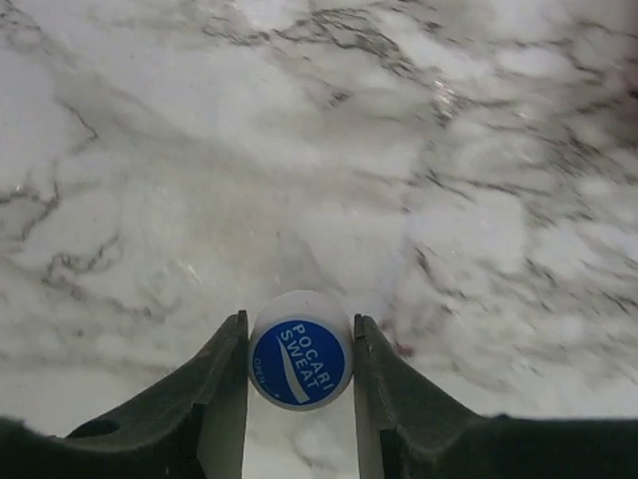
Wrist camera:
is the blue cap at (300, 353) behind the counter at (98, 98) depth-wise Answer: nope
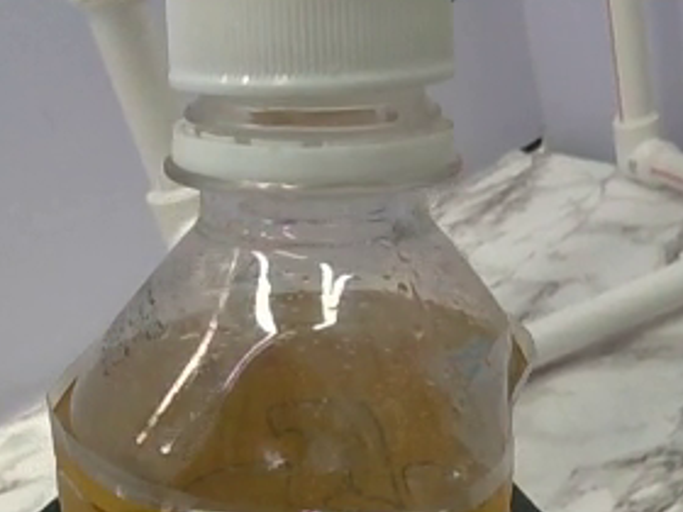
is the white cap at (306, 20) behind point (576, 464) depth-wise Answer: nope
